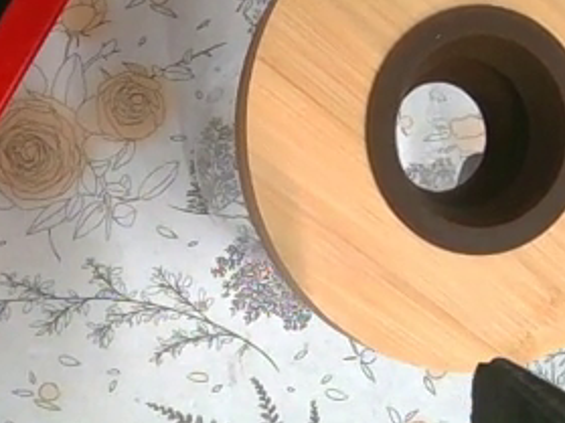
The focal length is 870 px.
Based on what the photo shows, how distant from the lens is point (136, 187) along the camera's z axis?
13.27 inches

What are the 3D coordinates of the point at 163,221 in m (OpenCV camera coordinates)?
(-0.047, 0.004, 0.340)

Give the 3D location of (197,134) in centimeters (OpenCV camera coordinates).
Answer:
(-3.4, -3.0, 34.4)

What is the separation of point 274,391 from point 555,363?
13.1 cm

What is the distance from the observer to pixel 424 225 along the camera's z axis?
0.699ft

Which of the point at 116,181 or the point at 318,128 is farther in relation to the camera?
the point at 116,181

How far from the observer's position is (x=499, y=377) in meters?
0.14

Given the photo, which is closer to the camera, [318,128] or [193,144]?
[318,128]

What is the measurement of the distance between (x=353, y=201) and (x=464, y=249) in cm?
3.1

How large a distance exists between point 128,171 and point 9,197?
0.05 meters

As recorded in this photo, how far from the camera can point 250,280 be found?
1.152ft

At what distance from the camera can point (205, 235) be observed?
0.34 metres

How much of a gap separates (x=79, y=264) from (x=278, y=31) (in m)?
0.16

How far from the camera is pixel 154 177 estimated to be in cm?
33.9

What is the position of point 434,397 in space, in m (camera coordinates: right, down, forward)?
(0.065, 0.081, 0.376)

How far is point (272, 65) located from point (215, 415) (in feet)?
0.62

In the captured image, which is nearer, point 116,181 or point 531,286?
point 531,286

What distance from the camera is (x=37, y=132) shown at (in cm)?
32.6

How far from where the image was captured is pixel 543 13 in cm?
22.2

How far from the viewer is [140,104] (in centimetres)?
33.7

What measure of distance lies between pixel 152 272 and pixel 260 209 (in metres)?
0.15
